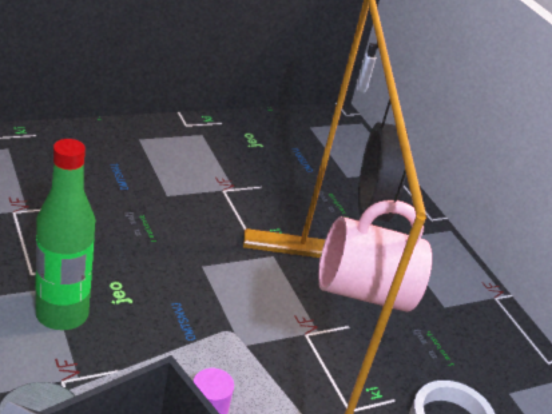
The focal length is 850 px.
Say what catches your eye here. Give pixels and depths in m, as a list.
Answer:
- bottle (64,243): 0.890 m
- mug (373,259): 0.700 m

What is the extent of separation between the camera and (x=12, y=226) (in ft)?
3.576

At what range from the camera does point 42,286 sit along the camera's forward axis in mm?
935

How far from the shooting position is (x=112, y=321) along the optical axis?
99.2 cm

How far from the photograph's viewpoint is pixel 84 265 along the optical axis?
0.924m

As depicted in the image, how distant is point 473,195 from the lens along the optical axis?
1.223m

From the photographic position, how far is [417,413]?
932mm

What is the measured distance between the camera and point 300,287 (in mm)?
1097

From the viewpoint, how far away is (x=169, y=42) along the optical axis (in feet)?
4.234
